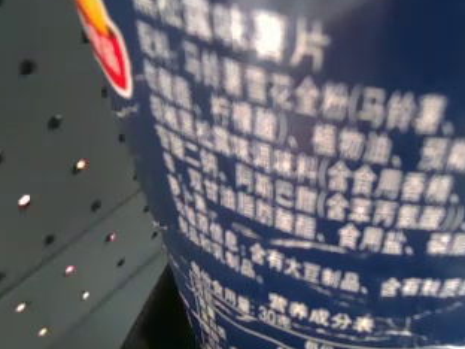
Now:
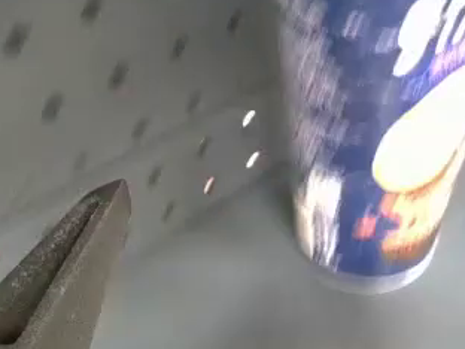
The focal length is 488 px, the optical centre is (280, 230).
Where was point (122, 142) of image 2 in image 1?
[36, 252]
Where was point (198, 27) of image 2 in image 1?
[94, 147]
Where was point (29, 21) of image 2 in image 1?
out of view
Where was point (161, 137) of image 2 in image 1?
[71, 239]
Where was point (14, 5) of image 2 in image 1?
out of view
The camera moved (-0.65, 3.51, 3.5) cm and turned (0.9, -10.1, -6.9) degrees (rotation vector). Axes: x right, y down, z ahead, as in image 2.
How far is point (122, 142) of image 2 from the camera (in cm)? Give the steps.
Same point in image 1: (36, 252)
Lens distortion: small
With the camera's turn undone = (36, 252) rotated by (-0.9, 10.1, 6.9) degrees = (134, 235)
Parallax in y = 235 − 142 = 93 px
Pixels from centre = 235 − 230 = 5 px
Depth = (focal length × move down − pixels from centre × move ahead) ÷ parallax = (488 × 3.51 − 5 × 3.5) ÷ 93 = (1712.88 − 17.5) ÷ 93 = 1695.38 ÷ 93 = 18.2 cm
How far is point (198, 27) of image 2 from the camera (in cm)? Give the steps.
Same point in image 1: (94, 147)
Lens distortion: small
With the camera's turn undone = (94, 147) rotated by (-0.9, 10.1, 6.9) degrees = (197, 143)
Parallax in y = 143 − 27 = 116 px
Pixels from centre = 143 − 230 = -87 px
Depth = (focal length × move down − pixels from centre × move ahead) ÷ parallax = (488 × 3.51 − (-87) × 3.5) ÷ 116 = (1712.88 − (-304.5)) ÷ 116 = 2017.38 ÷ 116 = 17.4 cm
